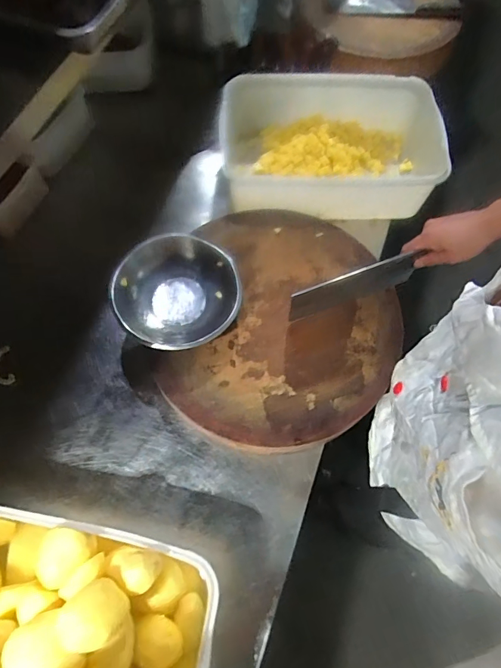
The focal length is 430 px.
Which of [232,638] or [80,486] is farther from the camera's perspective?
[80,486]

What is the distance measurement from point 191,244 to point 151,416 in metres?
0.301

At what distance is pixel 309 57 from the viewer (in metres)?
1.002

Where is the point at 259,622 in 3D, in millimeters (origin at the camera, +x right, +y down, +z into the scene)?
(14, 425, 631)

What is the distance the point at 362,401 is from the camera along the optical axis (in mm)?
677

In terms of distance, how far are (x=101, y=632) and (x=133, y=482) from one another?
25.3cm

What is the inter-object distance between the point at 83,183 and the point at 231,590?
0.984m

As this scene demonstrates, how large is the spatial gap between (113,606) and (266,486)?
0.292 meters

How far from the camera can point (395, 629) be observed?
134.0cm

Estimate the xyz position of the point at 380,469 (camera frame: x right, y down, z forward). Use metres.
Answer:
(0.183, 0.190, 0.601)

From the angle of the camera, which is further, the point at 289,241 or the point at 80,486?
the point at 289,241

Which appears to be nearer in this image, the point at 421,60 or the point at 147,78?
the point at 421,60

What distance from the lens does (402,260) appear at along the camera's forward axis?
26.66 inches

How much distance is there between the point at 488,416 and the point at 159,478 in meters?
0.555

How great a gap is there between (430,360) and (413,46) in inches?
37.55

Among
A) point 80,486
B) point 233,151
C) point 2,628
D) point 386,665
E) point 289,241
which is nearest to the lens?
point 2,628

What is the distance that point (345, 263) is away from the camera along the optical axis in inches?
30.86

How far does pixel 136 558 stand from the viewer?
0.517m

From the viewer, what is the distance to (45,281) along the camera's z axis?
3.270 ft

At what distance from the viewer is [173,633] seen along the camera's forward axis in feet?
1.688

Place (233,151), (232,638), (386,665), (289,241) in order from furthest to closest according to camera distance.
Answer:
(386,665) → (233,151) → (289,241) → (232,638)

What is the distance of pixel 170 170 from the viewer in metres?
1.290

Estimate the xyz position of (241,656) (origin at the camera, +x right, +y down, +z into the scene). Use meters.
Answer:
(-0.013, 0.463, 0.615)
